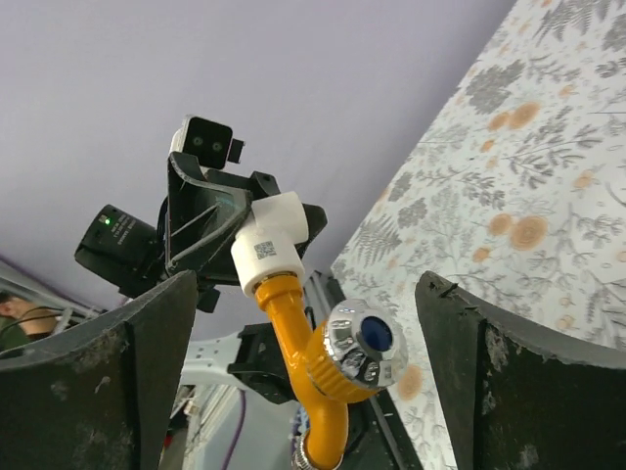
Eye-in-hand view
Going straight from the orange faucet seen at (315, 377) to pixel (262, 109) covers 24.1 in.
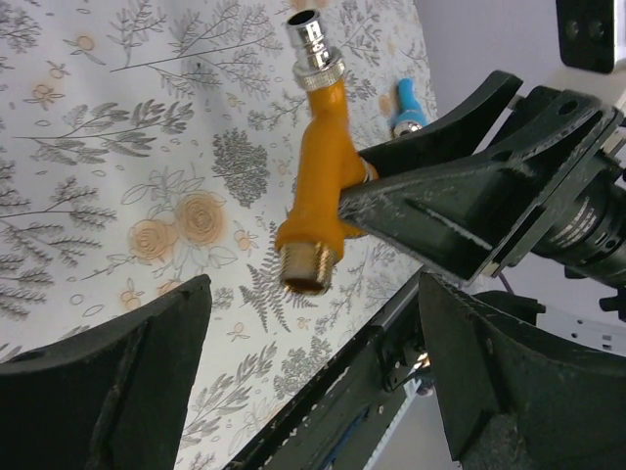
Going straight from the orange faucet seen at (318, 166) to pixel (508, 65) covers 23.0 in.
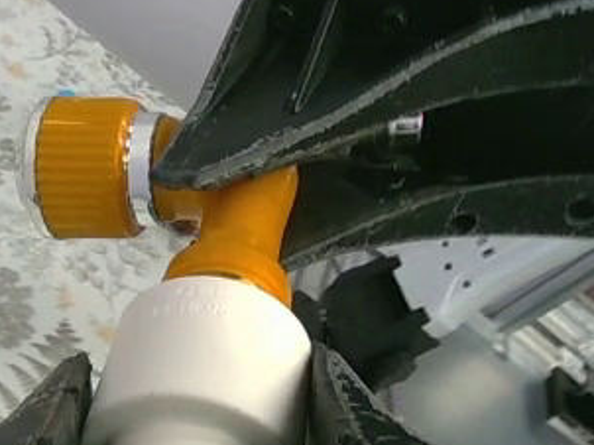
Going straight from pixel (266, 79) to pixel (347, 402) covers 4.2 in.
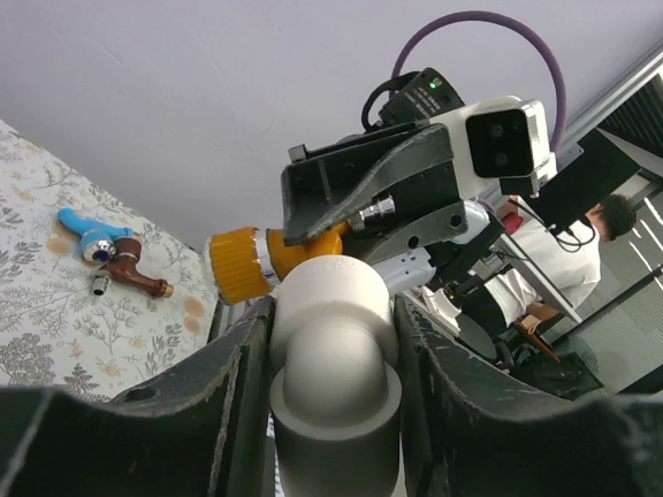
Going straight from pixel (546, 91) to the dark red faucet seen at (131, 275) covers 28.9 in.
